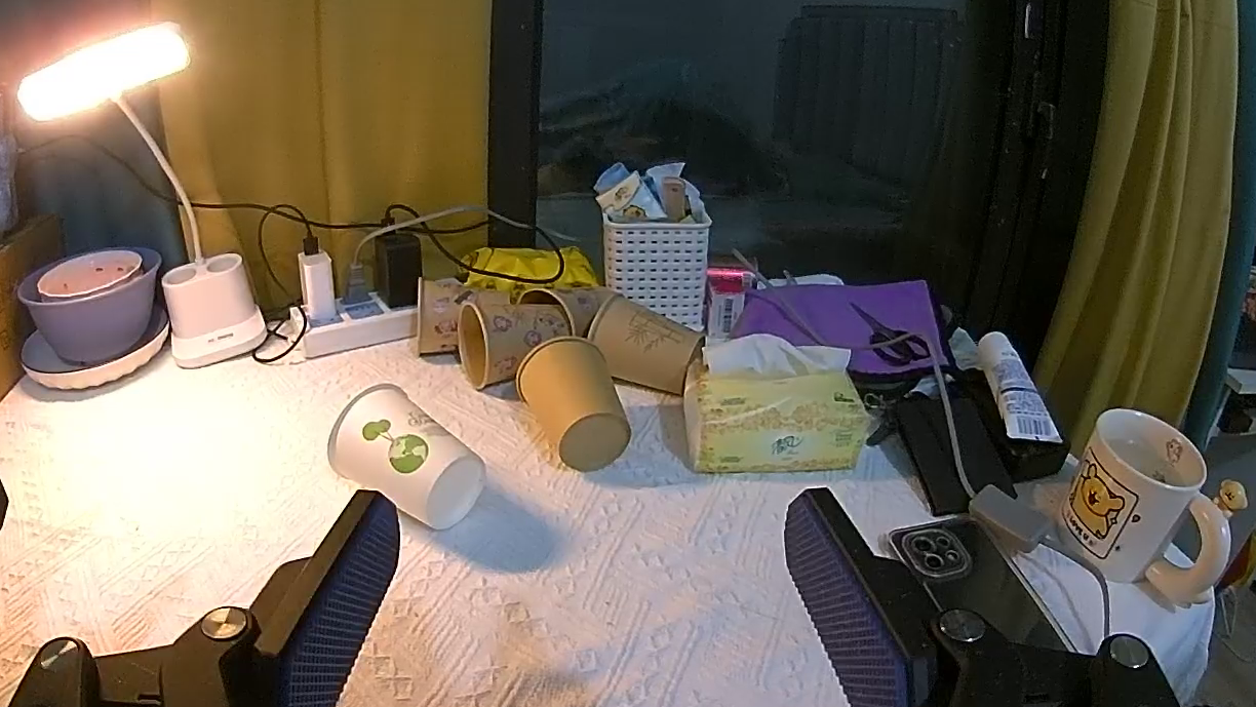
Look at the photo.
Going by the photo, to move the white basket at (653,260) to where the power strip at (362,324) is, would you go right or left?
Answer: left
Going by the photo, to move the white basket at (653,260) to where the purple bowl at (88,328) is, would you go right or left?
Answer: left
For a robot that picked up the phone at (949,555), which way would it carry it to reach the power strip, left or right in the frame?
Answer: left
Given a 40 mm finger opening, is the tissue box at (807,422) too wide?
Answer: yes
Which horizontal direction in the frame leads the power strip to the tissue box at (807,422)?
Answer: right
